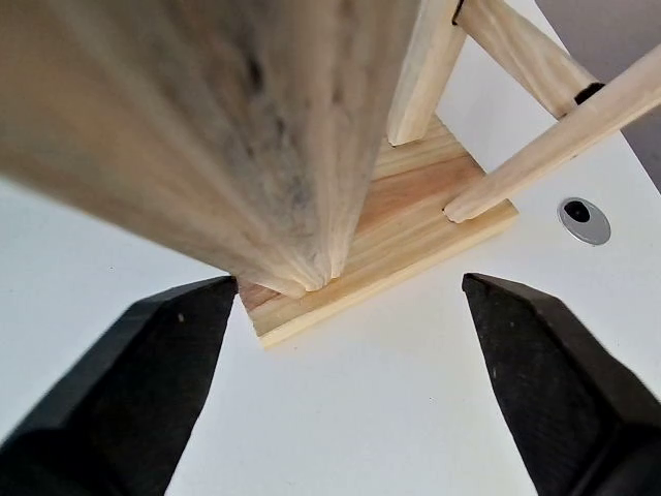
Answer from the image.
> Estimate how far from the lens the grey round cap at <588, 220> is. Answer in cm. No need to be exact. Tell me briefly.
I'd say 29 cm.
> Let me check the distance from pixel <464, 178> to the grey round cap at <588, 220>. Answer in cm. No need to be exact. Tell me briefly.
I get 14 cm.
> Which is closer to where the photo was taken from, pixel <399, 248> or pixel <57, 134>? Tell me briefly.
Pixel <57, 134> is closest.
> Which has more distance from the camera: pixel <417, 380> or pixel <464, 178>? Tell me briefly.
Pixel <464, 178> sits farther back.
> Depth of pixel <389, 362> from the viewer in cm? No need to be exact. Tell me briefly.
Looks like 22 cm.
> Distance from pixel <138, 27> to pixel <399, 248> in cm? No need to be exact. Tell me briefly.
20 cm
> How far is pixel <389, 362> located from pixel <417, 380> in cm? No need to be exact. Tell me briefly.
Around 2 cm.
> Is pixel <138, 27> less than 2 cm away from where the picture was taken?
Nope
